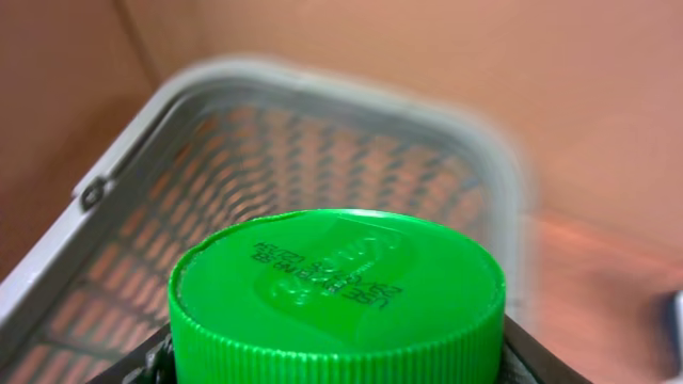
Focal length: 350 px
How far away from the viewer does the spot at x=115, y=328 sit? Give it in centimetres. roughly 30.2 cm
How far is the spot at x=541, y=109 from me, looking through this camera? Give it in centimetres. roughly 43.4 cm
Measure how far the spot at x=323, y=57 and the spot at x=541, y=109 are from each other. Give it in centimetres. roughly 29.8 cm
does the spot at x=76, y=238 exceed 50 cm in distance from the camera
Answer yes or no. no
